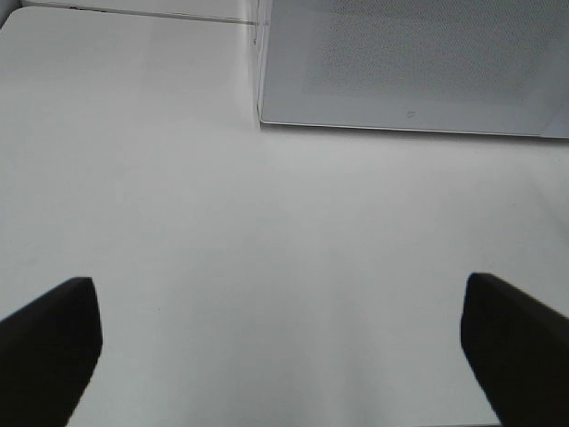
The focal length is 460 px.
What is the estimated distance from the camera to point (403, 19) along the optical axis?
0.407 meters

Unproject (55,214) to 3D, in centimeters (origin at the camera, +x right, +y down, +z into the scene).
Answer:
(-21.1, 0.1, 42.6)

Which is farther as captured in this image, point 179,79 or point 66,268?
point 179,79

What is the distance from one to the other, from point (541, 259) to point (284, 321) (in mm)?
254

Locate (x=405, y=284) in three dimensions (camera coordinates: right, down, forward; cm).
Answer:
(10.8, 6.3, 41.1)

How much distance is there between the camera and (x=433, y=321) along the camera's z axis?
39.1 centimetres

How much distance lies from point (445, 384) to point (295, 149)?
0.889 ft

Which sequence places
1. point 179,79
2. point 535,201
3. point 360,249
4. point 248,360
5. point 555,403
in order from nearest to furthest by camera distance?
point 555,403
point 248,360
point 360,249
point 535,201
point 179,79

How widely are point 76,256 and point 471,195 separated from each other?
15.33 inches

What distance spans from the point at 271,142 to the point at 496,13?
24.9 centimetres

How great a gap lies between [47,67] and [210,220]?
1.031 feet

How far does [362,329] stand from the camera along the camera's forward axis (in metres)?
0.382

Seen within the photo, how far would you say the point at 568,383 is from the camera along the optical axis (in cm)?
8.4

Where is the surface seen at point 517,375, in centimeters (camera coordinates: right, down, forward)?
(5.0, 3.4, 10.0)

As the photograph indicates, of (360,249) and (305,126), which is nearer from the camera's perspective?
(360,249)

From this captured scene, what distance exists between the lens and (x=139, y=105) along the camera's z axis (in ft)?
1.739

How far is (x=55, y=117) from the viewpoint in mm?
506

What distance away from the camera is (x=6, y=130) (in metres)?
0.488

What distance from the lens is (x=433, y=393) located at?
1.167ft

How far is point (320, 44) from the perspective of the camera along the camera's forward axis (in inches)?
16.73

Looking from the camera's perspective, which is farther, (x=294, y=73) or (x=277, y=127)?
(x=277, y=127)

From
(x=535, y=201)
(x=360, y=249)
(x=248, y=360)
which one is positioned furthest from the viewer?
(x=535, y=201)

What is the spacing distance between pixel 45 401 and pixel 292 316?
29.6cm
